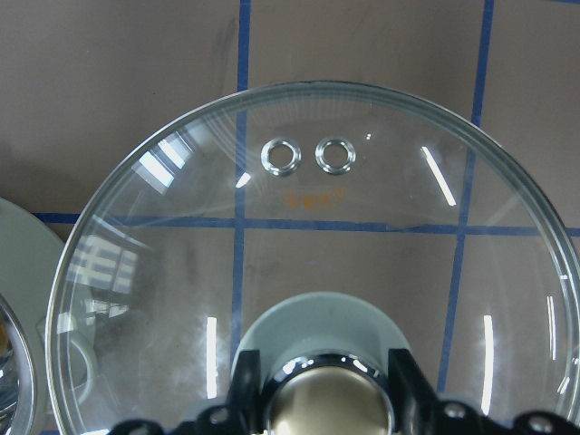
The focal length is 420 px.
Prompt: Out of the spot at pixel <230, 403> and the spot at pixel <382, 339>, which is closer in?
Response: the spot at pixel <230, 403>

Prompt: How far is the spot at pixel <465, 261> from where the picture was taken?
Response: 44.8cm

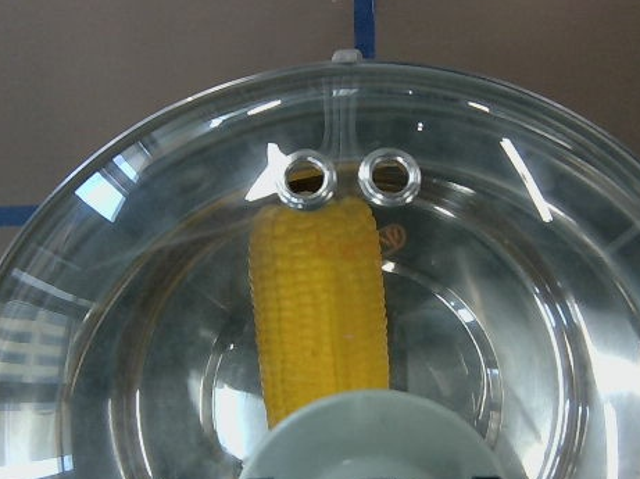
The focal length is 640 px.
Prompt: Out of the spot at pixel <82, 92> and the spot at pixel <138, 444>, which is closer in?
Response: the spot at pixel <138, 444>

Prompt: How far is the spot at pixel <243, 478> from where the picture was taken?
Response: 15.0cm

